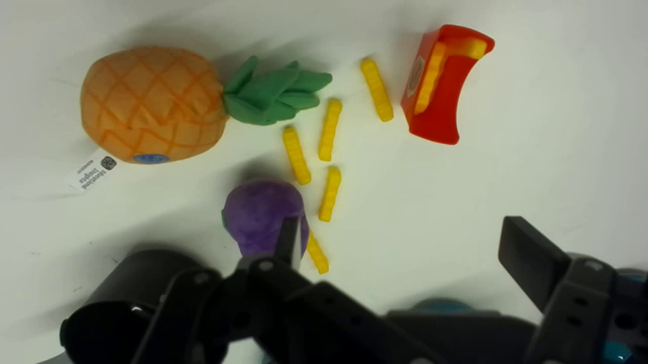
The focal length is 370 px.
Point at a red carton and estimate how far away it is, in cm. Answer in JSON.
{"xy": [445, 118], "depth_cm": 26.9}
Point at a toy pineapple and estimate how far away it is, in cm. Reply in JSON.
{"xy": [154, 103], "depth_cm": 23.9}
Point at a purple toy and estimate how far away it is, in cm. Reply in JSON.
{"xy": [263, 207], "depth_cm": 29.8}
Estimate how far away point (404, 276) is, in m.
0.400
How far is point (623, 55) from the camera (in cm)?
30.8
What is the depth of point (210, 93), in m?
0.253
